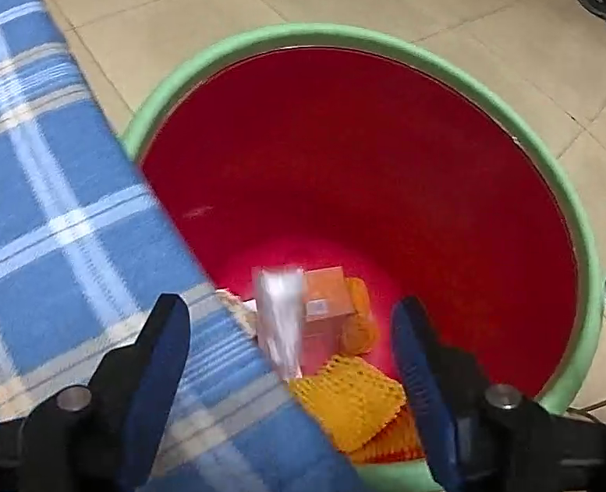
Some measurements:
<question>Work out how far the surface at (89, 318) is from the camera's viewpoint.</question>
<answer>0.145 m</answer>
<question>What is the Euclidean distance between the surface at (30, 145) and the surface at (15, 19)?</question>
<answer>0.100 m</answer>
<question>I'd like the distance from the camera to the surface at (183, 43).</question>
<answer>1.050 m</answer>
